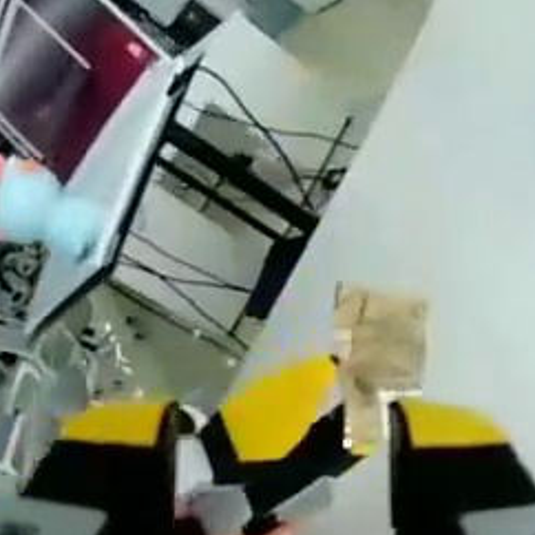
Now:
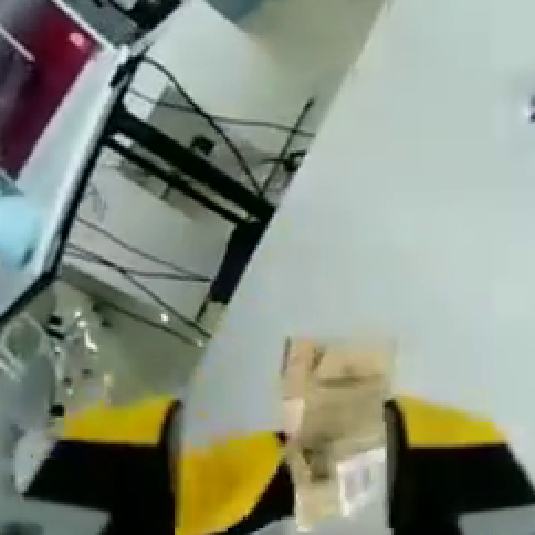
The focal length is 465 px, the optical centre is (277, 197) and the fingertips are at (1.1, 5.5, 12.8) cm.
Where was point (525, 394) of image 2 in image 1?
out of view
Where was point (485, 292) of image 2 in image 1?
[519, 284]
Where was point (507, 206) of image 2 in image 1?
out of view
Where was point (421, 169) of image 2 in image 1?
[462, 172]
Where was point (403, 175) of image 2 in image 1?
[445, 179]
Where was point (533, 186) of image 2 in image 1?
out of view
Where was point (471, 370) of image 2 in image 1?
[503, 357]
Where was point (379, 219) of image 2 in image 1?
[422, 220]
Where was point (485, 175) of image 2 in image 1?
[520, 178]
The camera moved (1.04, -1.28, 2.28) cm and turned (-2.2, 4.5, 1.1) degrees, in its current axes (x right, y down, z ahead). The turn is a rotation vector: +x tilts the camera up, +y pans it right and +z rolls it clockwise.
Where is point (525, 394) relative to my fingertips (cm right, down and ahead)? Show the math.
In image 1: out of view, so can't triangulate
Depth by eye: about 17.7 cm
Right of the camera: about 11.3 cm
Down from the camera: about 9.1 cm
From the fingertips = (right, down, depth) - fingertips = (11.3, 9.1, 17.7) - (1.1, 5.5, 12.8) = (10.2, 3.6, 4.9) cm
Would the fingertips close on that exact spot? no
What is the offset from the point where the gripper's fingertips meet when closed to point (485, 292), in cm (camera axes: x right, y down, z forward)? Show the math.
In image 1: (519, 284)
Lens distortion: large, but it has little effect on this depth
Without the rotation = (519, 284) rotated by (2.2, -4.5, -1.1) degrees = (474, 259)
Disparity in y = 259 - 292 = -33 px
Pixels from centre = 259 - 197 = 62 px
Depth = (focal length * move down - pixels from centre * move ahead) / disparity = (465 * (-1.28) - 62 * 2.28) / (-33) = (-595.2 - 141.36) / (-33) = -736.56 / (-33) = 22.3 cm
Right of the camera: about 10.9 cm
Down from the camera: about 5.0 cm
From the fingertips = (right, down, depth) - fingertips = (10.9, 5.0, 22.3) - (1.1, 5.5, 12.8) = (9.8, -0.5, 9.5) cm
Would the fingertips close on that exact spot? no
